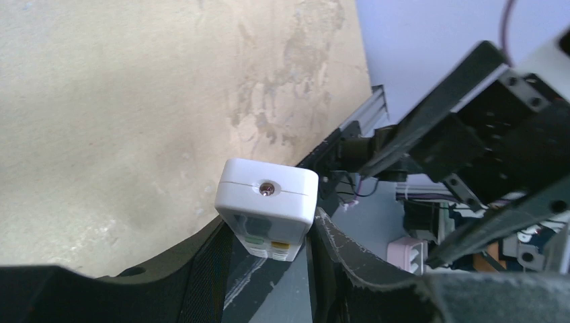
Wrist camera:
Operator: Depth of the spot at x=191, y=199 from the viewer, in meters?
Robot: The camera is 0.292 m from the spot at x=191, y=199.
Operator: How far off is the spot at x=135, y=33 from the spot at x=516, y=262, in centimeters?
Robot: About 92.7 cm.
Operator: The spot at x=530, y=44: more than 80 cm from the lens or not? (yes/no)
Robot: No.
